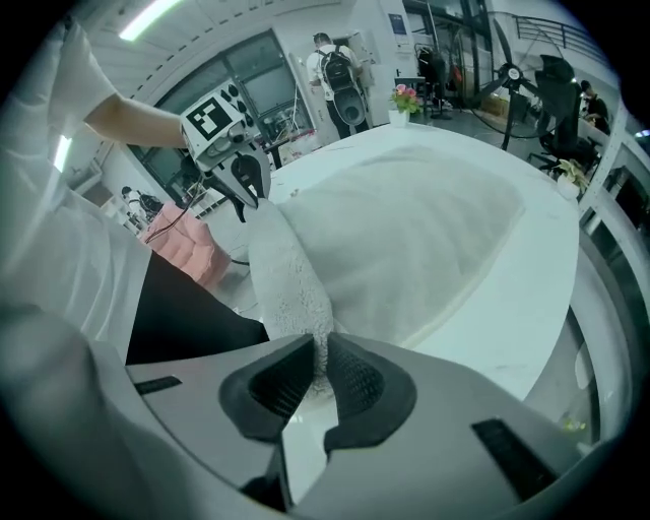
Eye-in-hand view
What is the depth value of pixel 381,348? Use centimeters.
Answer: Around 8.1 centimeters.
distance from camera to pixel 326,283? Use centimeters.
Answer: Around 17.6 centimeters.
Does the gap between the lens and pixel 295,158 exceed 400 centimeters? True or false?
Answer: False.
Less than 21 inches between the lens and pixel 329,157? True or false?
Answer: True.
